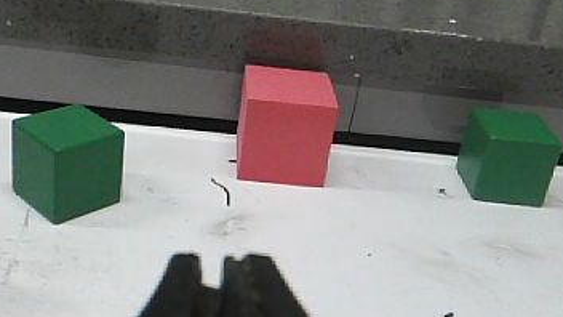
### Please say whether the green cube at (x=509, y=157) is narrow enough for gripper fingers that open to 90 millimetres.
Yes.

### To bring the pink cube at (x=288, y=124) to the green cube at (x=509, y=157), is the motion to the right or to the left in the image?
Right.

